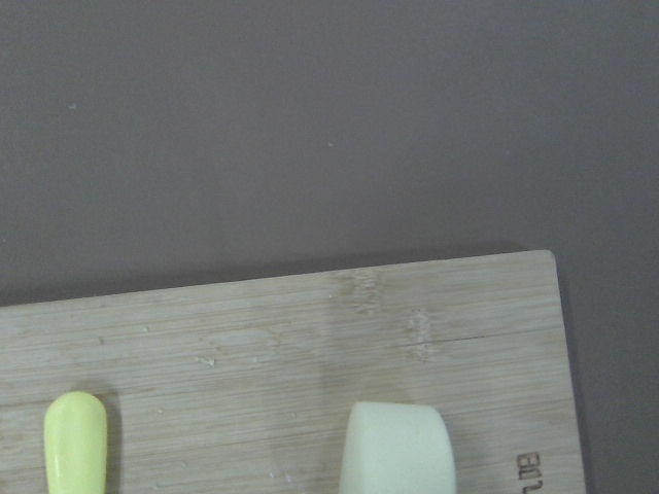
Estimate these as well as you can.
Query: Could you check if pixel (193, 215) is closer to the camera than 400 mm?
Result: yep
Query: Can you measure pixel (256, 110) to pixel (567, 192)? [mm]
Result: ~152 mm
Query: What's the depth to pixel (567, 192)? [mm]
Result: ~229 mm
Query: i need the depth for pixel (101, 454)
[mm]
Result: ~182 mm
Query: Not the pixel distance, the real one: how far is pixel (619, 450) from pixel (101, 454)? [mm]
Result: ~227 mm
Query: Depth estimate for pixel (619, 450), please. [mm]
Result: ~223 mm
